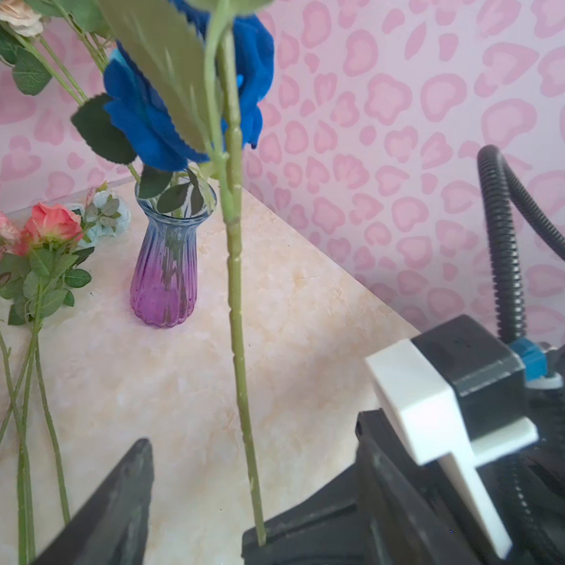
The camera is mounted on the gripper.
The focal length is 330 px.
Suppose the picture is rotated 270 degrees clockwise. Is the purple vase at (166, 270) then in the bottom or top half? Bottom
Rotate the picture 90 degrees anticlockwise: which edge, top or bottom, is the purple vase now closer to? Bottom
